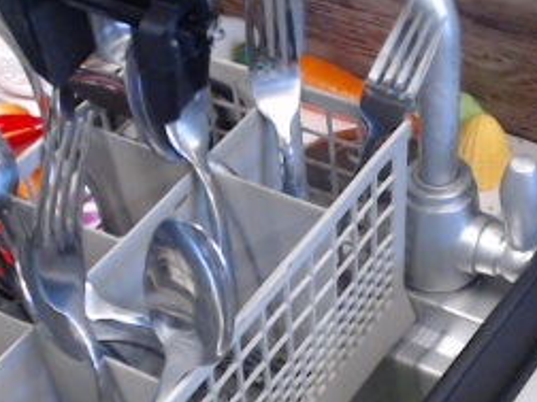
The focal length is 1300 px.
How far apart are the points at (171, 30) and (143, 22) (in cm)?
1.0
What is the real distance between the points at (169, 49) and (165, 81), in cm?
1.5
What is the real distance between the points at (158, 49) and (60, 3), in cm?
6.5
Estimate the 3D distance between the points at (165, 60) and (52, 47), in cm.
6.7
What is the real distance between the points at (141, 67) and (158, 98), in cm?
1.5
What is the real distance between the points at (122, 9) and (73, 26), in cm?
5.2
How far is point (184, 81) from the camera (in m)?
0.485
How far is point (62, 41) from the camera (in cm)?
49.9
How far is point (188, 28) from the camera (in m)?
0.449
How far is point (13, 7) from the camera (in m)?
0.471
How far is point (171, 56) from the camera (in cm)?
45.4
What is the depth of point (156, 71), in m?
0.460
